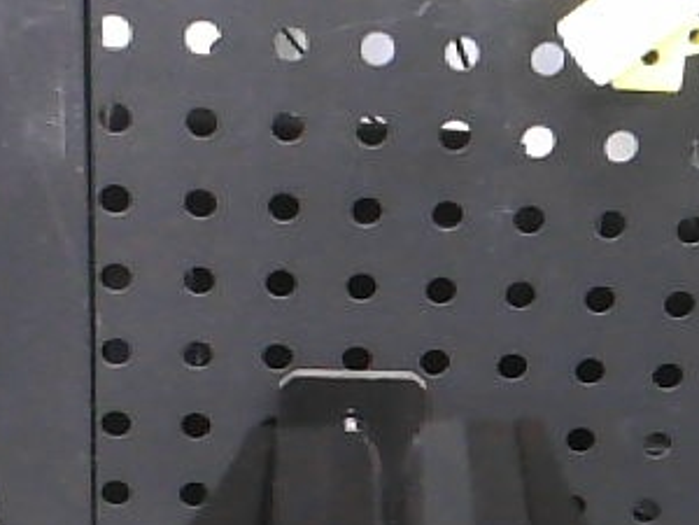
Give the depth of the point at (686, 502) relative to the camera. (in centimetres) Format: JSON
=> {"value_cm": 24.1}
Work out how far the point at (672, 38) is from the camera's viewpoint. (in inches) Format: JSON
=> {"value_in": 7.8}
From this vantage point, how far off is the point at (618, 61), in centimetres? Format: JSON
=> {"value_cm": 18.9}
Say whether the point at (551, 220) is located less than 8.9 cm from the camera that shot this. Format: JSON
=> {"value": false}
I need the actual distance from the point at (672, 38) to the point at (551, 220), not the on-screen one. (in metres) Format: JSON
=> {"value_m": 0.041}
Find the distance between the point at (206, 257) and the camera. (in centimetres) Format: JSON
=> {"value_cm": 22.2}
